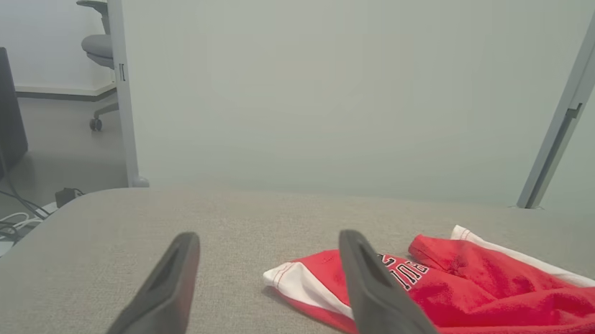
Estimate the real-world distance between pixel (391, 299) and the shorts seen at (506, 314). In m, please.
0.257 metres or so.
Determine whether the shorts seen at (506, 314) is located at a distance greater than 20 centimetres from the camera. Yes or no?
yes
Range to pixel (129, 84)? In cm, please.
Estimated at 78.6 centimetres.
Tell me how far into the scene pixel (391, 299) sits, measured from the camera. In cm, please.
The camera is 7.5 centimetres from pixel (391, 299).
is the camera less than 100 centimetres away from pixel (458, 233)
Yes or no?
yes
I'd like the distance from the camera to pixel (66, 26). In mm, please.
The camera is 2541 millimetres from pixel (66, 26).
